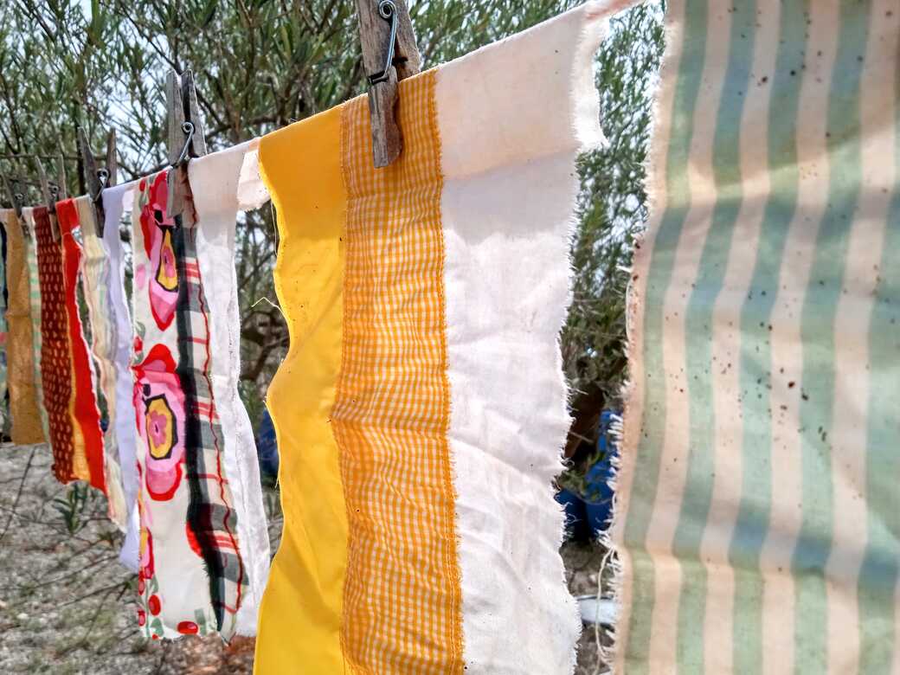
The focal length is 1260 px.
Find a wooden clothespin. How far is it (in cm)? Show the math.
Position in the image: (182, 137)
Edges: (183, 221), (185, 70)
Size in the image = sqrt((185 - 183)^2 + (221 - 70)^2) = 151 px
Physical size ≈ 8.2 cm
Distance = focal length * physical size / size in the image = 1260 * 8.2 / 151 = 68.4 cm
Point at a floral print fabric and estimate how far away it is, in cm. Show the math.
Position in the image: (179, 435)
Edges: (157, 176), (194, 630)
Size in the image = sqrt((194 - 157)^2 + (630 - 176)^2) = 456 px
Physical size ≈ 25.1 cm
Distance = focal length * physical size / size in the image = 1260 * 25.1 / 456 = 69.4 cm
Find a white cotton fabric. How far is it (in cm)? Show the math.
Position in the image: (228, 360)
Edges: (209, 155), (253, 633)
Size in the image = sqrt((253 - 209)^2 + (633 - 155)^2) = 480 px
Physical size ≈ 25.8 cm
Distance = focal length * physical size / size in the image = 1260 * 25.8 / 480 = 67.7 cm
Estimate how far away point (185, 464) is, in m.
0.691
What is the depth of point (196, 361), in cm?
68.6
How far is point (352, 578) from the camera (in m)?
0.565
